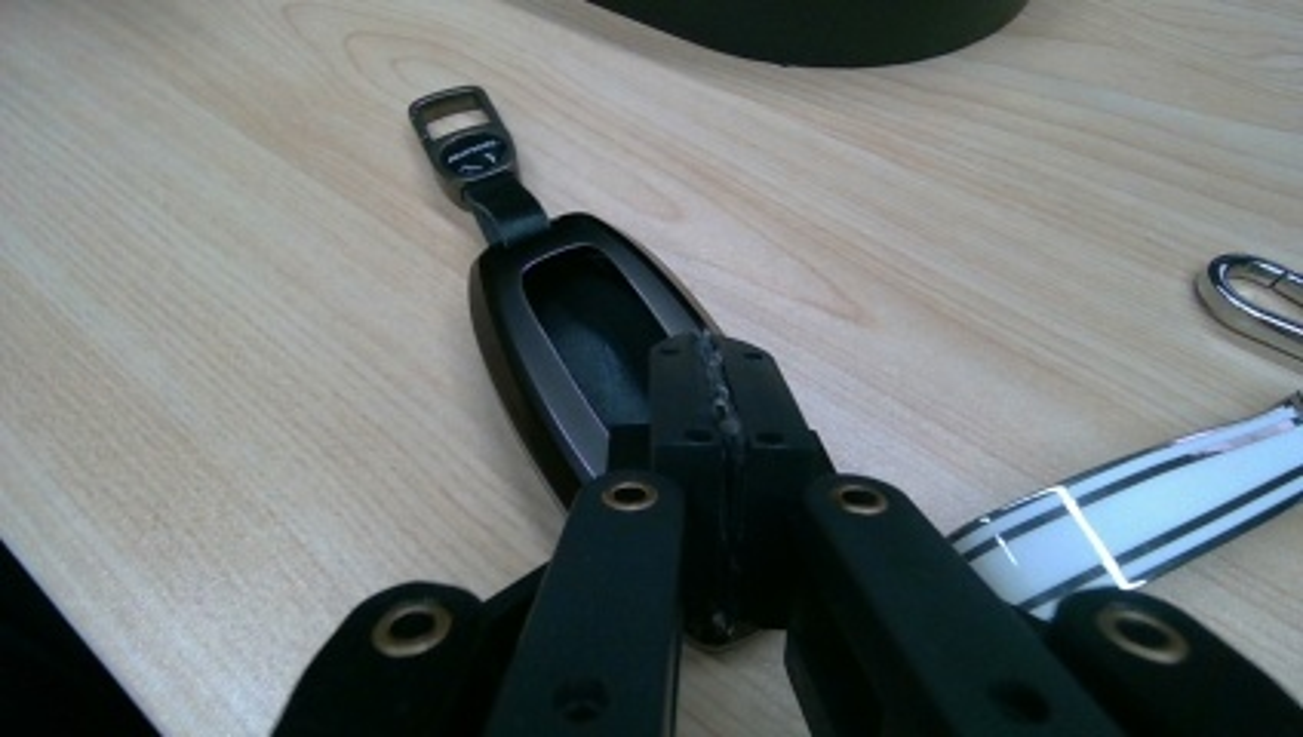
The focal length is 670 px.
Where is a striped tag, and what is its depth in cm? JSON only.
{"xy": [1129, 508], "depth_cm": 9.7}
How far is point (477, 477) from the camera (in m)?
0.122
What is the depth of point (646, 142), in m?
0.172
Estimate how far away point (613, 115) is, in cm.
17.9
